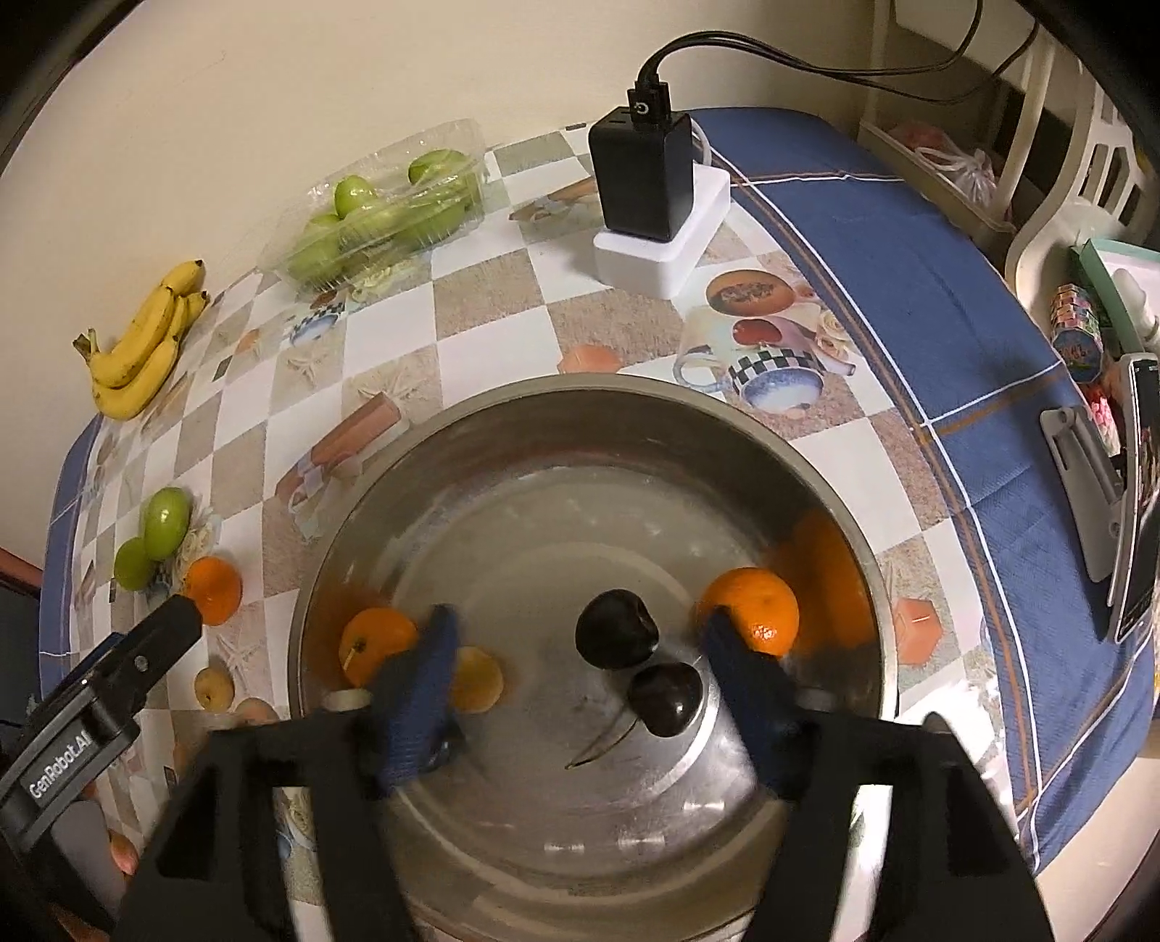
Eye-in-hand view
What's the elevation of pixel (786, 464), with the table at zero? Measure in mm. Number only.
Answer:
31
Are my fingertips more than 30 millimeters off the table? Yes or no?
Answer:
Yes.
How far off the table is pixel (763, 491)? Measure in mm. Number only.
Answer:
18
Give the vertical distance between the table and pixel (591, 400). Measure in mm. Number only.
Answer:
27
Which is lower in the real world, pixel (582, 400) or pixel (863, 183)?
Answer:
pixel (863, 183)
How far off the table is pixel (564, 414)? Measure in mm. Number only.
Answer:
22
